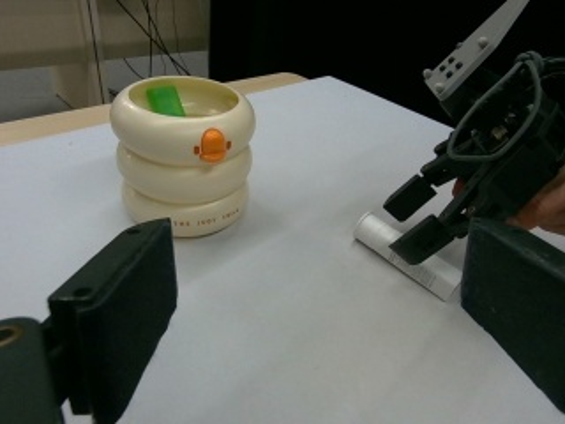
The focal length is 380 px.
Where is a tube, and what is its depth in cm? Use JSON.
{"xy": [382, 235], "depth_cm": 30.2}
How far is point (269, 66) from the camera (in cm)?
131.6
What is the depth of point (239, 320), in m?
0.245
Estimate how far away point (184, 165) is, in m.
0.254
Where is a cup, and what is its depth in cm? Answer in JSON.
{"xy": [182, 154], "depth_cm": 24.7}
